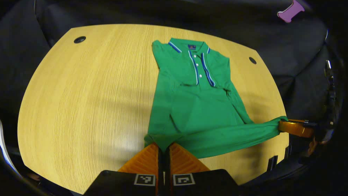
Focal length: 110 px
The depth of the wooden table at 88,95 is 21.1 centimetres.
Seen from the camera, the green polo shirt at 198,102 lies at a depth of 27.0 centimetres.
The range from the camera to the point at 184,103 is 26.1 centimetres.
The distance between the camera and the point at 201,79 comes out to 29.8 centimetres.
The distance from the wooden table at 88,95 to the green polo shirt at 198,102 is 27.1 centimetres.
